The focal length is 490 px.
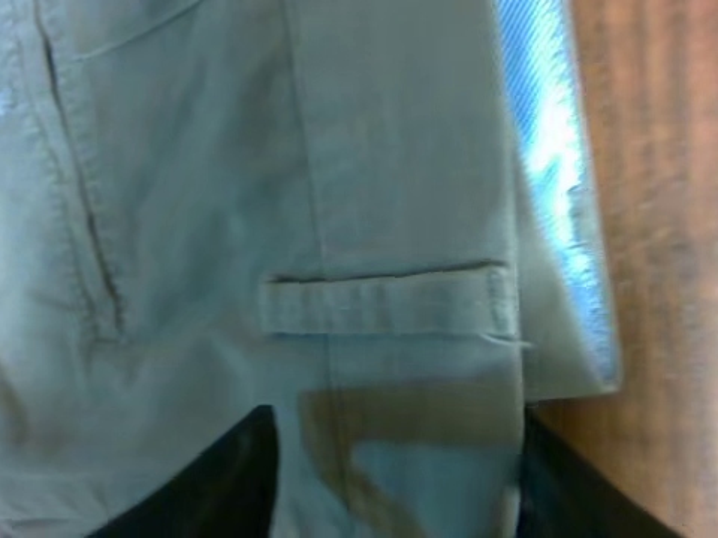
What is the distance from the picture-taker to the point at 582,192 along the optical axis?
7.5cm

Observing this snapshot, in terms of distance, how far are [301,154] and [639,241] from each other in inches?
2.31

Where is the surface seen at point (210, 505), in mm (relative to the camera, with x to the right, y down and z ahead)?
(-19, 30, 62)

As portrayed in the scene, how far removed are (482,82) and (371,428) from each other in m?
0.060

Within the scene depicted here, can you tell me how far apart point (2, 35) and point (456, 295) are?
0.135 m

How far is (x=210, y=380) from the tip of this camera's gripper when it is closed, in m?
0.040

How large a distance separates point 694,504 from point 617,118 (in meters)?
0.066

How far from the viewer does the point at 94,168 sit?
0.389ft

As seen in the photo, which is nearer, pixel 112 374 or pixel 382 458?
pixel 382 458

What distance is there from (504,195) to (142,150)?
0.082 meters

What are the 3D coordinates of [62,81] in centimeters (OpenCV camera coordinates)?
(-7.1, -4.5, 11.9)

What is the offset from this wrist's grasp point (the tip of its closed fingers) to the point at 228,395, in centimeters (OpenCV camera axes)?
(-3.3, -0.9, 0.6)

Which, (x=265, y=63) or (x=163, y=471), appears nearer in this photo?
(x=265, y=63)

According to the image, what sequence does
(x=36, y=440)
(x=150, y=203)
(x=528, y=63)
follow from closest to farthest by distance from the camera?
(x=528, y=63) → (x=150, y=203) → (x=36, y=440)

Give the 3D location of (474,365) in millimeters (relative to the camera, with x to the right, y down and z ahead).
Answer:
(18, 15, 75)

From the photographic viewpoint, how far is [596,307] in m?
0.076

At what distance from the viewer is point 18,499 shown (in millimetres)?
143

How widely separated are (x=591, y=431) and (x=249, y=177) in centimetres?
7.9

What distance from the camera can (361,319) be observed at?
0.082 metres

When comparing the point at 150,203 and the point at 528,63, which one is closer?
the point at 528,63

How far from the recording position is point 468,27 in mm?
73

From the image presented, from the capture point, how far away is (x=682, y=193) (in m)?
0.071

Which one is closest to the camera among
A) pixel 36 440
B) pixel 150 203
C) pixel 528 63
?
pixel 528 63

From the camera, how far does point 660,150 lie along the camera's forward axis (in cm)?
7.1

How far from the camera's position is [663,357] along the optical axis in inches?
3.00

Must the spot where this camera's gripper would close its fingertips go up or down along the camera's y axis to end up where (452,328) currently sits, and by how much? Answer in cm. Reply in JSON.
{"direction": "up", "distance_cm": 2.5}

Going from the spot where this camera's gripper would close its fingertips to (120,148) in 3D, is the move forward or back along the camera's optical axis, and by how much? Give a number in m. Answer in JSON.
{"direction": "forward", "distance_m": 0.020}
